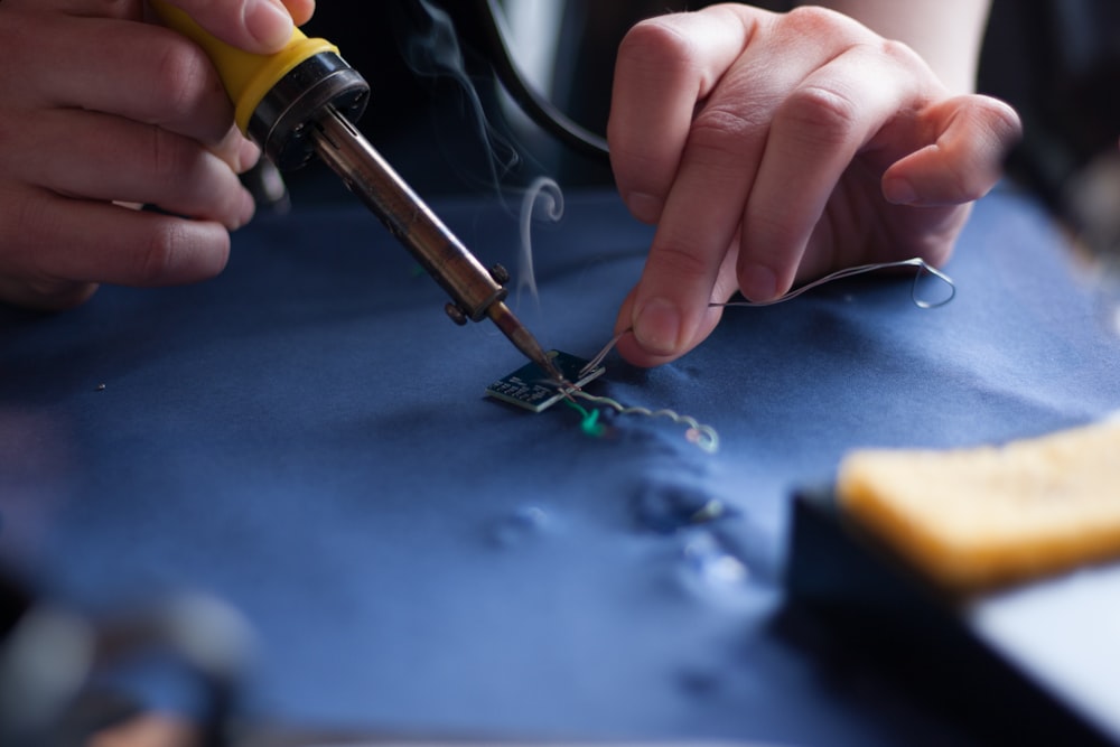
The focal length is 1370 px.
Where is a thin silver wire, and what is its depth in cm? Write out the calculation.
Position in the image: (818, 283)
Opposite edges: (579, 371), (939, 270)
Size in pixels = √((939 − 579)² + (371 − 270)²) = 374 px
Real size ≈ 9.9 cm
Depth = focal length × real size / size in pixels = 1370 × 9.9 / 374 = 36.3 cm
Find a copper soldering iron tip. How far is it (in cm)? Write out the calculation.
Position in the image: (523, 339)
Opposite edges: (491, 305), (565, 383)
Size in pixels = √((565 − 491)² + (383 − 305)²) = 108 px
Real size ≈ 2.5 cm
Depth = focal length × real size / size in pixels = 1370 × 2.5 / 108 = 31.7 cm
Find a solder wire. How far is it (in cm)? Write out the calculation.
Position in the image: (597, 427)
Opposite edges: (565, 401), (718, 436)
Size in pixels = √((718 − 565)² + (436 − 401)²) = 157 px
Real size ≈ 3.5 cm
Depth = focal length × real size / size in pixels = 1370 × 3.5 / 157 = 30.5 cm
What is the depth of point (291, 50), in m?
0.33
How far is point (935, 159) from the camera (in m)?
0.34
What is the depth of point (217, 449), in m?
0.30
